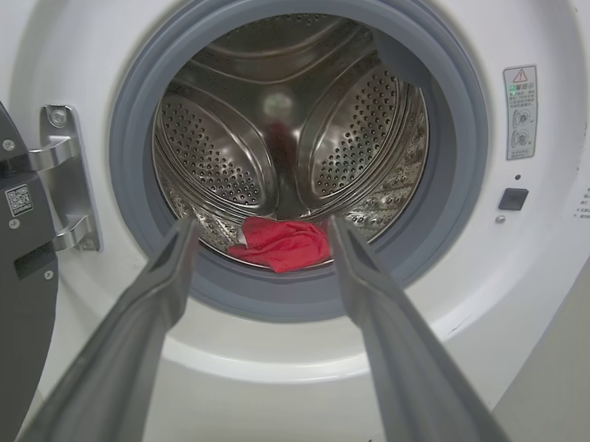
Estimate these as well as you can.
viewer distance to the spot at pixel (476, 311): 38.3 centimetres
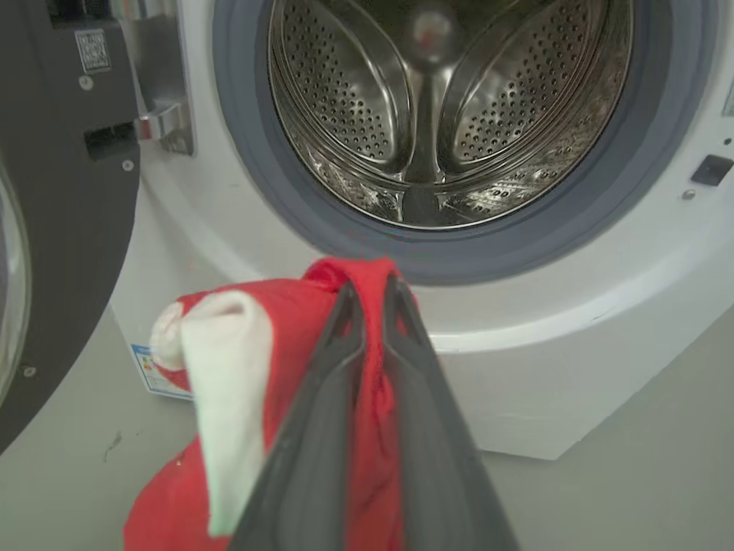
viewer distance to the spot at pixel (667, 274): 31.8 centimetres
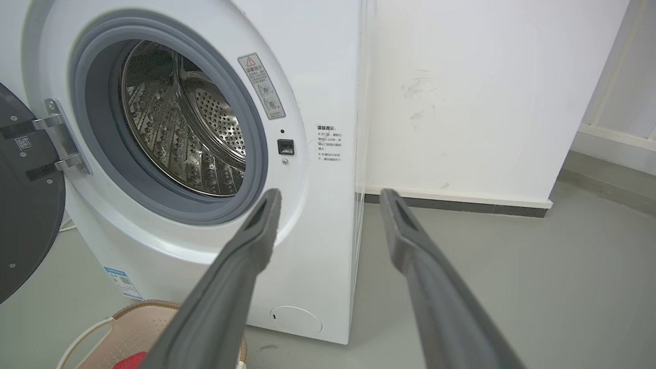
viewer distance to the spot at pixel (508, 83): 74.2 centimetres
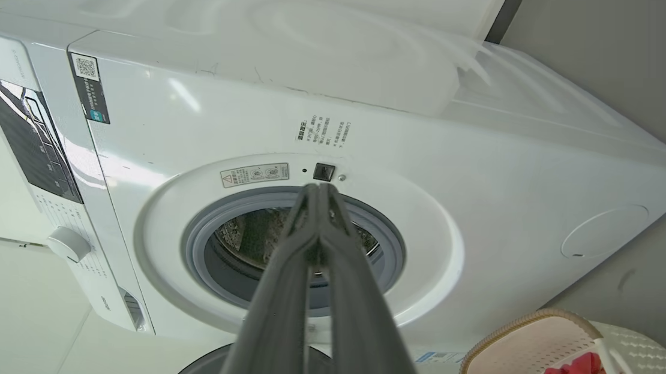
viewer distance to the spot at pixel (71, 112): 26.1 centimetres
